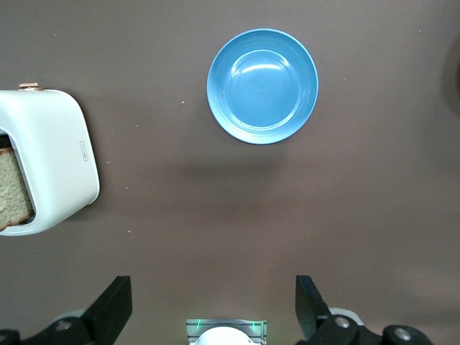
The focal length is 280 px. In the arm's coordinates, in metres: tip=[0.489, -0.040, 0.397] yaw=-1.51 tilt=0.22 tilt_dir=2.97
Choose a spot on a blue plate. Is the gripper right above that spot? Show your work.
Blue plate: pixel (262, 78)
Spot straight below the gripper: (237, 145)
Error right in the image ≈ 0.050 m
Error up in the image ≈ 0.123 m
Image right, in the arm's axes = (cos(yaw), sin(yaw)) = (cos(-1.51), sin(-1.51)) = (0.061, -0.998)
Image up, in the arm's axes = (-sin(yaw), cos(yaw)) = (0.998, 0.061)
Move = error right · image right + error up · image up = 0.050 · (0.061, -0.998) + 0.123 · (0.998, 0.061) = (0.126, -0.042) m
New position = tip + move = (0.489, -0.040) + (0.126, -0.042) = (0.615, -0.082) m
Length of the move = √(0.126² + (-0.042)²) = 0.133 m
Lined up (within 0.02 m)? 0.133 ≥ 0.02, so no
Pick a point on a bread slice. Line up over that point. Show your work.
Bread slice: pixel (16, 208)
Spot straight below the gripper: (237, 145)
Error right in the image ≈ -0.325 m
Error up in the image ≈ -0.055 m
Image right, in the arm's axes = (cos(yaw), sin(yaw)) = (cos(-1.51), sin(-1.51)) = (0.061, -0.998)
Image up, in the arm's axes = (-sin(yaw), cos(yaw)) = (0.998, 0.061)
Move = error right · image right + error up · image up = -0.325 · (0.061, -0.998) + (-0.055) · (0.998, 0.061) = (-0.075, 0.321) m
New position = tip + move = (0.489, -0.040) + (-0.075, 0.321) = (0.414, 0.281) m
Length of the move = √((-0.075)² + 0.321²) = 0.330 m
Lined up to begin with (within 0.02 m)? 0.330 ≥ 0.02, so no
